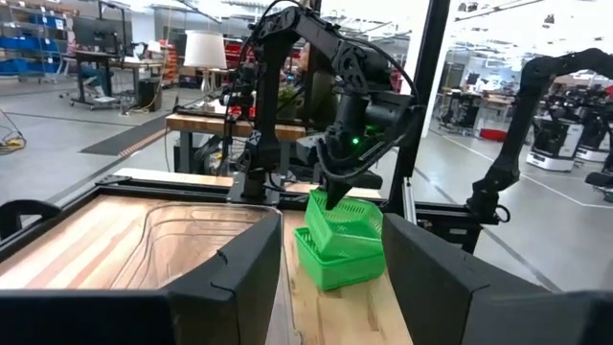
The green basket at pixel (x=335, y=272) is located 422 mm from the end effector's fingertips.
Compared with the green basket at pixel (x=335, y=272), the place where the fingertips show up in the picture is higher.
